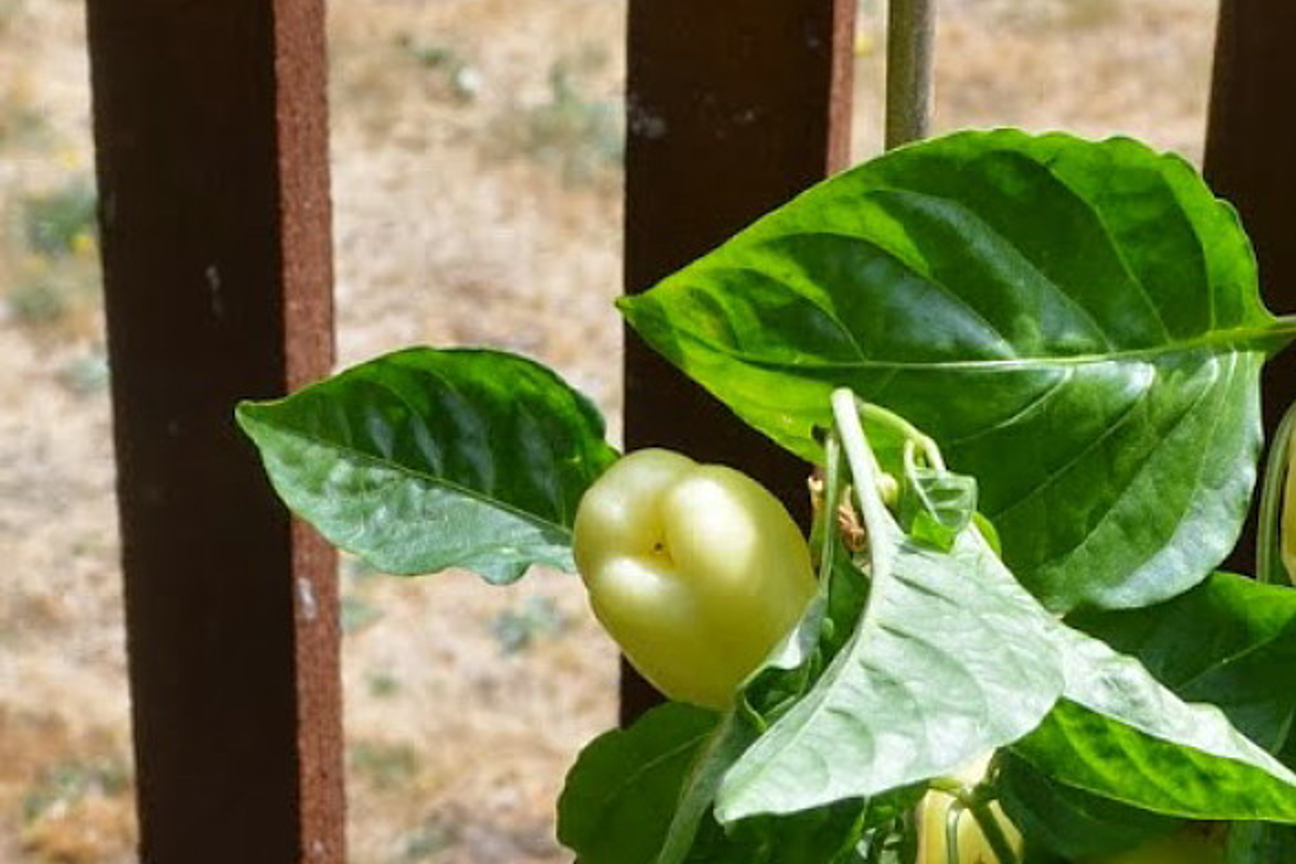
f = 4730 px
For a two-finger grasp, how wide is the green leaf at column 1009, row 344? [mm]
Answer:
87 mm
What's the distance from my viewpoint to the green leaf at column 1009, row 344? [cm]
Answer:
108.2 cm
